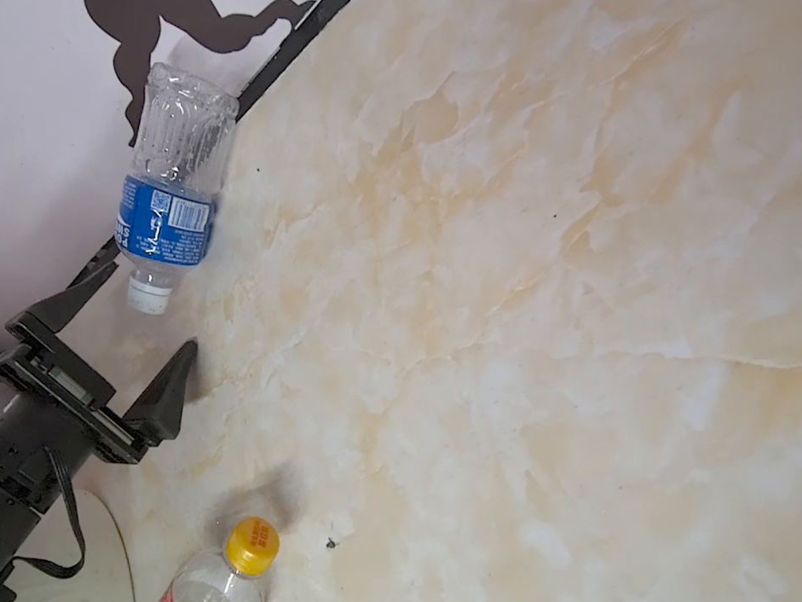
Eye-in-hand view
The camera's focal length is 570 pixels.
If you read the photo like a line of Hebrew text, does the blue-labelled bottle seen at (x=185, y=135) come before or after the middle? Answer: After
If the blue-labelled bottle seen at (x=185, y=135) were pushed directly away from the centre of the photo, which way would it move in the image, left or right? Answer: Left
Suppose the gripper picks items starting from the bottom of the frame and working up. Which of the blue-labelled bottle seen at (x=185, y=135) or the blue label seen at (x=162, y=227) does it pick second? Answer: The blue-labelled bottle
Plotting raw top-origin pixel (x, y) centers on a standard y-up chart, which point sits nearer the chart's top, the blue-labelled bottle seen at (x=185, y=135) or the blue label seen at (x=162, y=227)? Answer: The blue label
